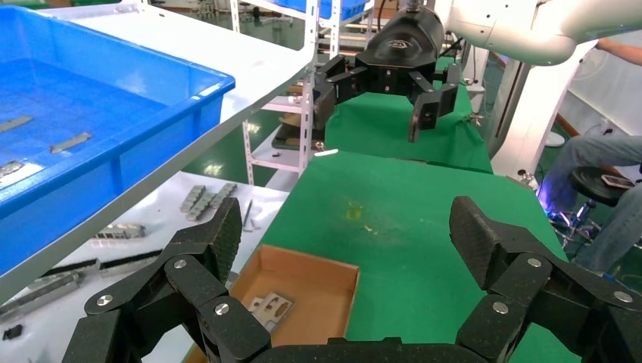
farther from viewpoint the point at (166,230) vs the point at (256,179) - The point at (256,179)
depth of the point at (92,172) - 266mm
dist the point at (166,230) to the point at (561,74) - 1882mm
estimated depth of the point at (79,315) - 631mm
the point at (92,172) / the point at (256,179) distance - 1910mm
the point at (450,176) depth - 916mm
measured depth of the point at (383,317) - 541mm
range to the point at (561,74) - 1614mm
